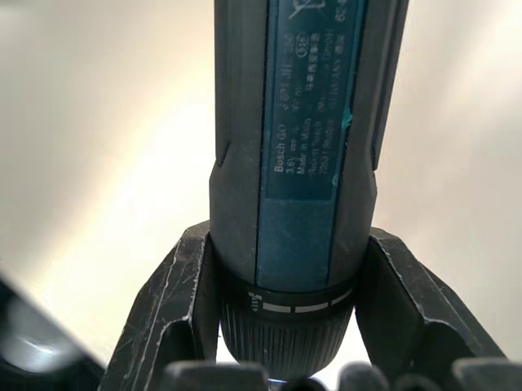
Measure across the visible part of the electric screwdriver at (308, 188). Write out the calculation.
Physical size ≈ 3.5 cm
Endpoints: (209, 186), (376, 190)
Size in the image = √((376 − 209)² + (190 − 186)²) = 167 px
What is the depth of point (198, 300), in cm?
6.1
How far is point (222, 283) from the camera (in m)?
0.075
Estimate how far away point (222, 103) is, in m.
0.063
